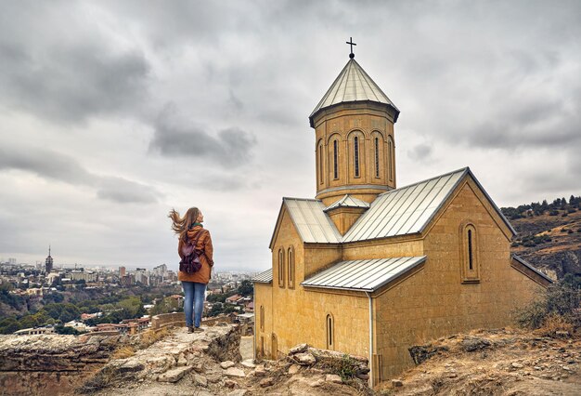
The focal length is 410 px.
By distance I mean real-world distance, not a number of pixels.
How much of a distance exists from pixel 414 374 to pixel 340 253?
7.48 meters

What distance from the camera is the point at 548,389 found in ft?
19.1

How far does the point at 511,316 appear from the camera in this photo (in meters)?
12.8

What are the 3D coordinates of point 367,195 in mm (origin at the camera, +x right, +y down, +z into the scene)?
(3385, -103, 18078)

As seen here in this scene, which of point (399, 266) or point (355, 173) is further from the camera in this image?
point (355, 173)

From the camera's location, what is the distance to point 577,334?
29.4 ft

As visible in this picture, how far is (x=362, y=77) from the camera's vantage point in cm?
1981

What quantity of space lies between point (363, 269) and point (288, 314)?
15.0 ft

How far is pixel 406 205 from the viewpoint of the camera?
48.0 ft

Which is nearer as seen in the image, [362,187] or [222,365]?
[222,365]

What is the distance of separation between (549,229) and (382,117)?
40.9 meters

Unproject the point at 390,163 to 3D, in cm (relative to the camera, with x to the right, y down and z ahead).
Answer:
(466, -163, 1909)

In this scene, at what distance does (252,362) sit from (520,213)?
189 ft

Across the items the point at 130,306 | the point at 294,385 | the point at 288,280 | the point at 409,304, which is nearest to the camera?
the point at 294,385

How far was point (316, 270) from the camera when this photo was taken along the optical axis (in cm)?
1574

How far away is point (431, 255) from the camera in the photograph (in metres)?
12.2

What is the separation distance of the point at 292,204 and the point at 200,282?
33.7 feet

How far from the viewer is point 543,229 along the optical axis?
163 feet

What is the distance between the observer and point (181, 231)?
8.09m

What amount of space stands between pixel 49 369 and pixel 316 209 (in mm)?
12535

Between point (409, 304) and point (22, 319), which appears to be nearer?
point (409, 304)

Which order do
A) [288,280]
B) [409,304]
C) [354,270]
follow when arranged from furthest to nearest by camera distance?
[288,280]
[354,270]
[409,304]

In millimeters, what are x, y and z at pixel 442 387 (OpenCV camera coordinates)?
(2827, 3518, 7617)
